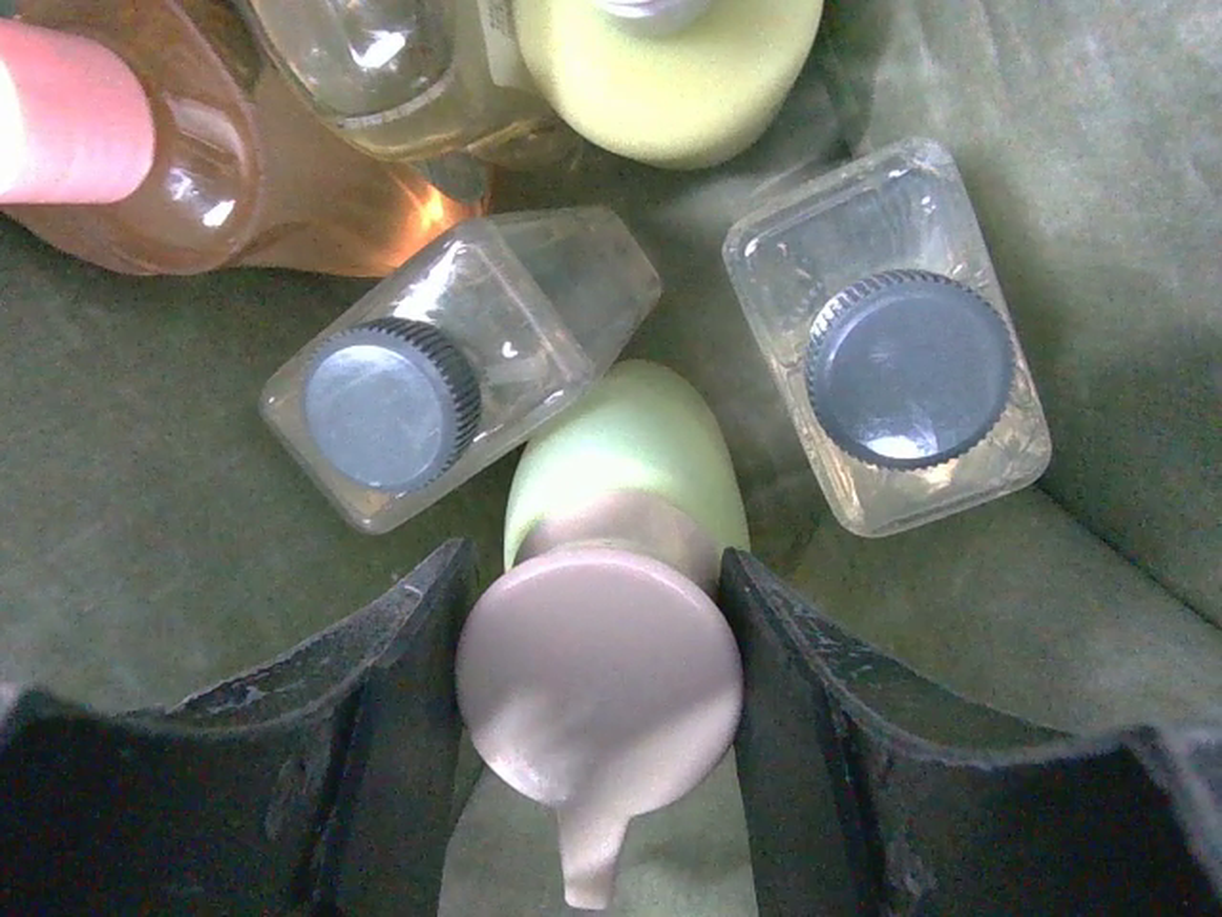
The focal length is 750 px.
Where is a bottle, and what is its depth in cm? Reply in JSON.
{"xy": [863, 277], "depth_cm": 14.3}
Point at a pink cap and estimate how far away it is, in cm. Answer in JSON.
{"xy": [79, 134], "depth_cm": 13.3}
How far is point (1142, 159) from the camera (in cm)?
11.8
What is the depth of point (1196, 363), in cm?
12.7
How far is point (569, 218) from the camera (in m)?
0.219
